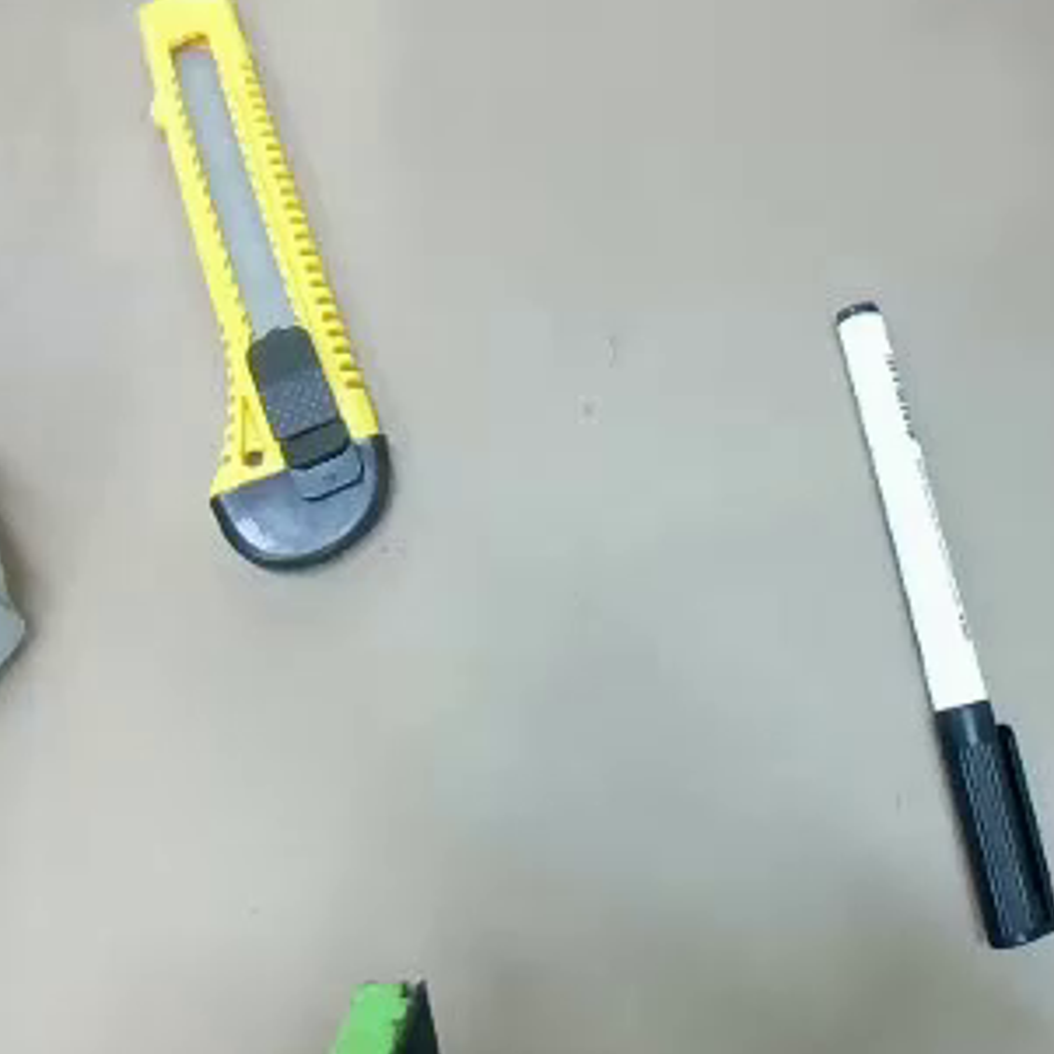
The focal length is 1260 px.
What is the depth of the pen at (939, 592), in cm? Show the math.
Actual span ≈ 14.1 cm
Opposite edges: (870, 305), (1026, 945)
Span in pixels = sqrt((1026 - 870)^2 + (945 - 305)^2) = 659 px
Distance = focal length * actual span / span in pixels = 1260 * 14.1 / 659 = 27.0 cm
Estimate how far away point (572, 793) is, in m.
0.25
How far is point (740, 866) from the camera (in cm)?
25.2
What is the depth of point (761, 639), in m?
0.26
